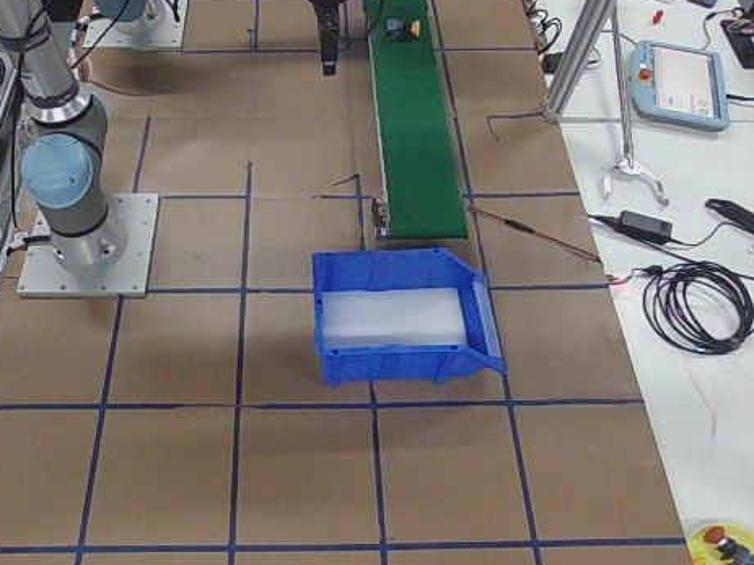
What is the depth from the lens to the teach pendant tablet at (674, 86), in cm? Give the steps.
Actual size ≈ 24.3 cm
Edges: (626, 82), (723, 90)
Apparent size = √((723 - 626)² + (90 - 82)²) = 97 px
Focal length ≈ 600 px
Depth = focal length · actual size / apparent size = 600 · 24.3 / 97 = 150.3 cm
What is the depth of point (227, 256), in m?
1.225
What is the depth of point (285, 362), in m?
1.103
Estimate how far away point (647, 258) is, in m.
1.303
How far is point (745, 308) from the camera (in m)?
1.226
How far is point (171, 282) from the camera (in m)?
1.193
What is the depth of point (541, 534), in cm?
94.9
